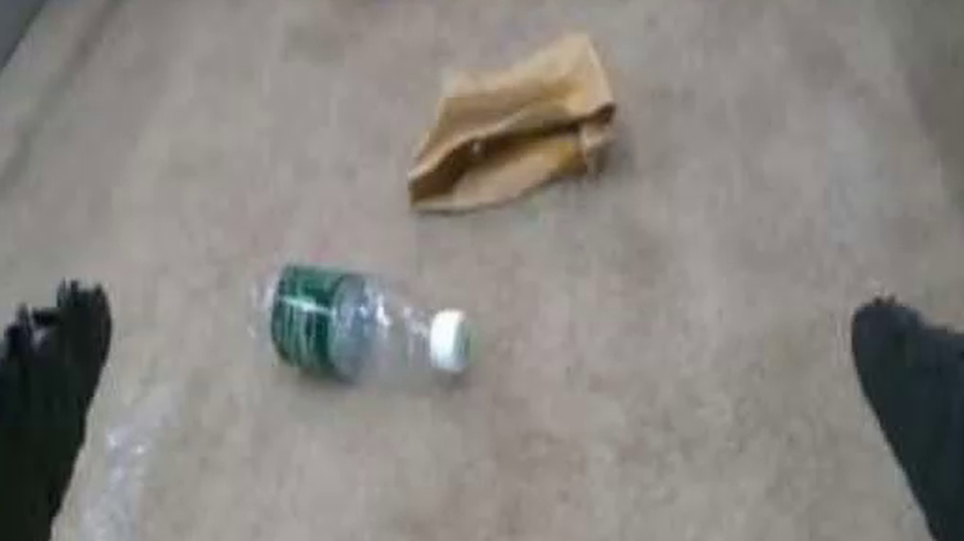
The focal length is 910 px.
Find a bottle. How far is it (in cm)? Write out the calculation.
Position in the image: (360, 326)
Edges: (265, 311), (467, 353)
Apparent size = sqrt((467 - 265)^2 + (353 - 311)^2) = 206 px
Real size ≈ 15.7 cm
Distance from the camera = focal length * real size / apparent size = 910 * 15.7 / 206 = 69.4 cm
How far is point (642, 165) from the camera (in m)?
0.742
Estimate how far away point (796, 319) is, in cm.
59.5
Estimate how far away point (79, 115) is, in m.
1.149
